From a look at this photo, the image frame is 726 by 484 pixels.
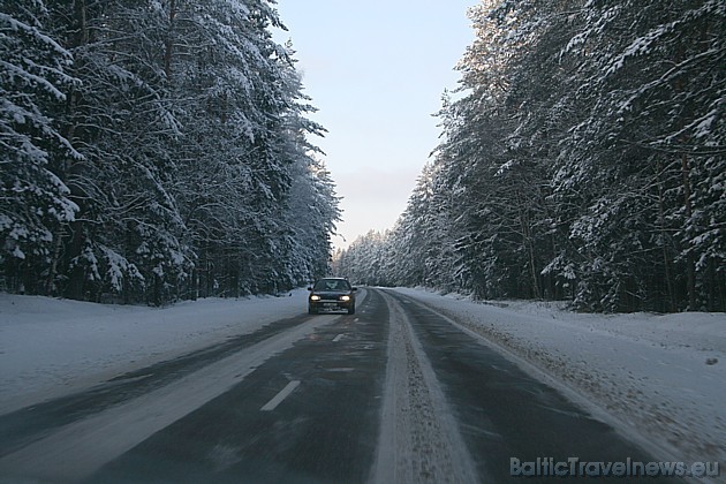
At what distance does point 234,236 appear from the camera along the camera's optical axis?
31266 millimetres

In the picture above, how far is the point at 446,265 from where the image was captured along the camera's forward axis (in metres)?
58.3

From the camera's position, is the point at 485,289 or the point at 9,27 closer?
the point at 9,27

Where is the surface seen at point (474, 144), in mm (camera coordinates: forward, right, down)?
(31312, 6577, -5759)

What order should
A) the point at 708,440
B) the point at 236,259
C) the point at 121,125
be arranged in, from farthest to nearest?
the point at 236,259
the point at 121,125
the point at 708,440

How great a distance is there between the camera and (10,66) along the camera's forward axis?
12.9 meters

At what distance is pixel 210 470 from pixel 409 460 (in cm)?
167

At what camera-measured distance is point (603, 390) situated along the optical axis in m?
7.53

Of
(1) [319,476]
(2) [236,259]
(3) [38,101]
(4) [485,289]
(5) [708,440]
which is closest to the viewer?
(1) [319,476]

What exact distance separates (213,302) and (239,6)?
52.7ft

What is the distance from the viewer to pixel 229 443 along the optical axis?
5059 mm

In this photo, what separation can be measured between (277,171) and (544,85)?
17.2 m

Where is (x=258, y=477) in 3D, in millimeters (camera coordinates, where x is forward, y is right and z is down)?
(4180, -823, 1860)

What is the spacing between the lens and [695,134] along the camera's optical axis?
12945mm

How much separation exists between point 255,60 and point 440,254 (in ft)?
125

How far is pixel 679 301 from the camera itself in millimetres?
23188

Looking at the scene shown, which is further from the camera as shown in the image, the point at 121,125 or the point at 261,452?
the point at 121,125

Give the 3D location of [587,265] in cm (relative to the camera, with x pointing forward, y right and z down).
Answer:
(2347, 993, 105)

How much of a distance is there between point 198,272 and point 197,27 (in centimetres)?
1515

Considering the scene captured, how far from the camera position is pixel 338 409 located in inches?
253

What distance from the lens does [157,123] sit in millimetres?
19969

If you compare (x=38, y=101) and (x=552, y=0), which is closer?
(x=38, y=101)

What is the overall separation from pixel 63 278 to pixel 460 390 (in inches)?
713
